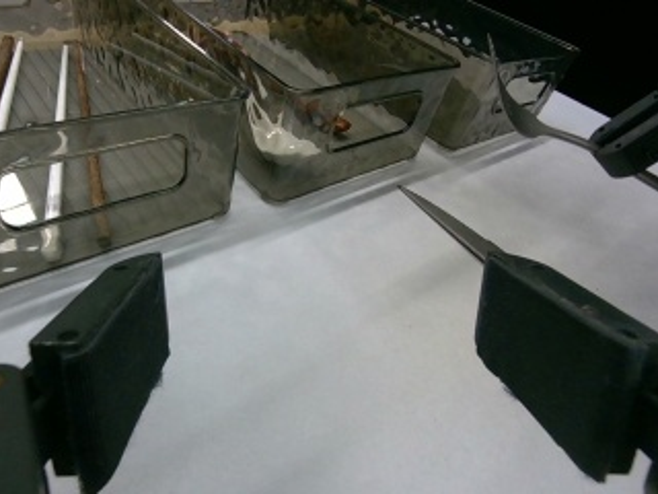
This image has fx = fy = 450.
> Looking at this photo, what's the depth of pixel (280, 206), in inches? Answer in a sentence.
Pixel (280, 206) appears at a camera distance of 11.0 in.
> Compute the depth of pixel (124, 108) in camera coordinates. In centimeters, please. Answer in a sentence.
From where the picture was taken, pixel (124, 108) is about 31.2 cm away.
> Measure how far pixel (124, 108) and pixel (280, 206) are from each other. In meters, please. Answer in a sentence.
The segment joining pixel (124, 108) and pixel (280, 206) has a length of 0.145 m.
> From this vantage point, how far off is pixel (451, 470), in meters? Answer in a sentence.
The camera is separated from pixel (451, 470) by 0.184 m.
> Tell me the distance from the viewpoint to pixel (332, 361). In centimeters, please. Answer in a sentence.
The estimated depth of pixel (332, 361) from the camera is 20.7 cm.
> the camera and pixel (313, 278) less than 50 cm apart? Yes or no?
Yes
